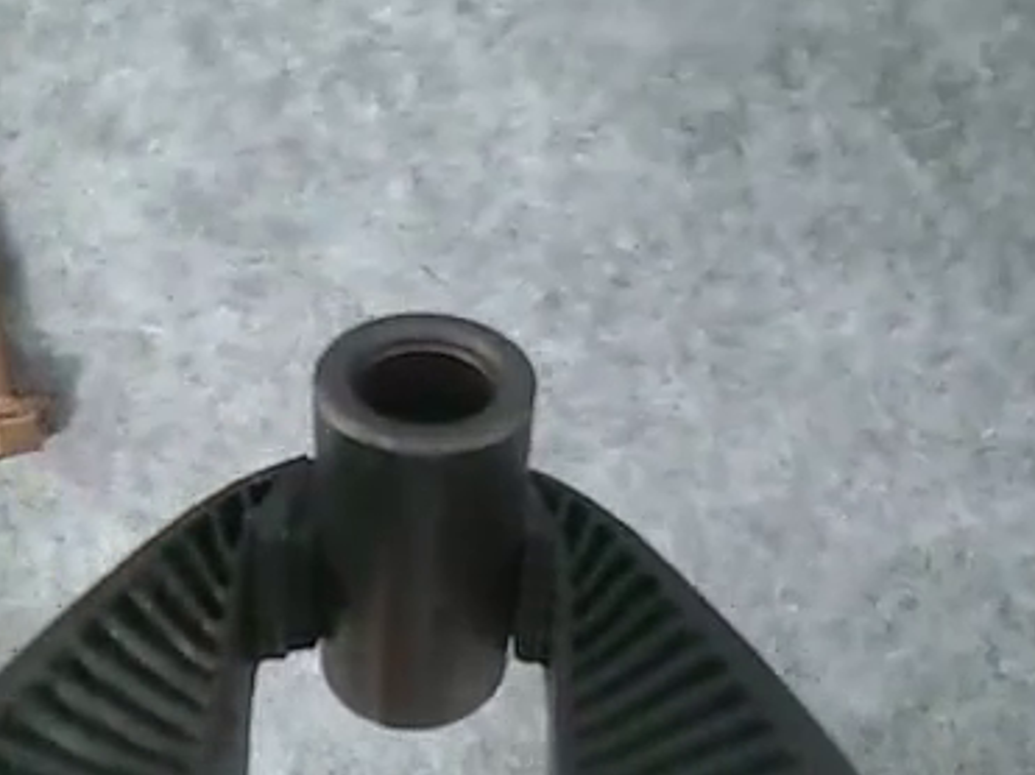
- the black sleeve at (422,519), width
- 2.0 cm
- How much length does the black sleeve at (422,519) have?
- 4.3 cm
